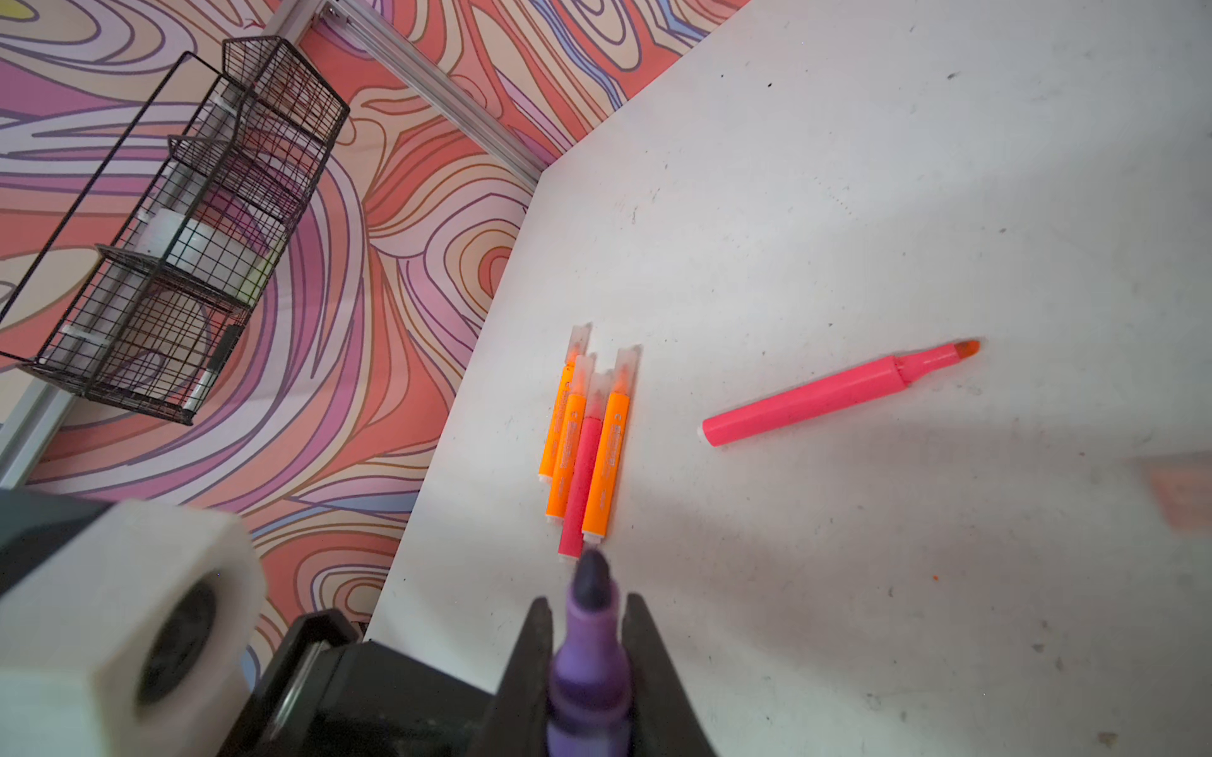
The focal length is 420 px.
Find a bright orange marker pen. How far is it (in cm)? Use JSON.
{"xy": [578, 342], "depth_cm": 39.2}
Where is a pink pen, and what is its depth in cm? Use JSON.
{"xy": [877, 380], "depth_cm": 17.8}
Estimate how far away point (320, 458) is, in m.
0.573
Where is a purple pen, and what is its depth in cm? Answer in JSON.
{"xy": [591, 671], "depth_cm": 6.3}
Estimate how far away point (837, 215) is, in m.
0.240
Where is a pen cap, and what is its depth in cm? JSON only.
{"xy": [629, 356], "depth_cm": 33.1}
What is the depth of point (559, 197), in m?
0.619
